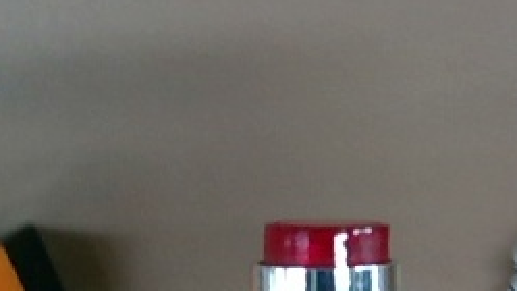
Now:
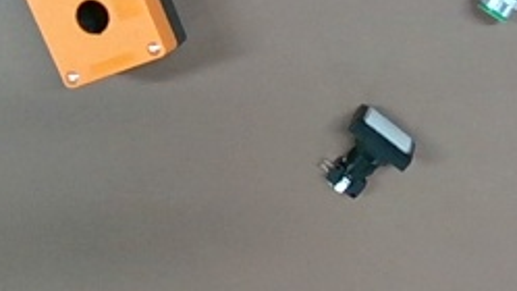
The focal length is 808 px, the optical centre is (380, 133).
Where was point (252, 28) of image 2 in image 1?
out of view
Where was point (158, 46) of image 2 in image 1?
out of view
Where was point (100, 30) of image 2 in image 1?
out of view
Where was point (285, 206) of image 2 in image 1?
out of view
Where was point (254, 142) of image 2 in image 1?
out of view
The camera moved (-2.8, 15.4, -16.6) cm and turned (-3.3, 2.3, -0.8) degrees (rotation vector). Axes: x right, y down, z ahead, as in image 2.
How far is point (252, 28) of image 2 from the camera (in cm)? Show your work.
Match in image 1: out of view, so can't triangulate
Depth ≈ 57.7 cm
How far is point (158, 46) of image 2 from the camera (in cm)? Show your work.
Match in image 1: out of view, so can't triangulate
Depth ≈ 51.6 cm
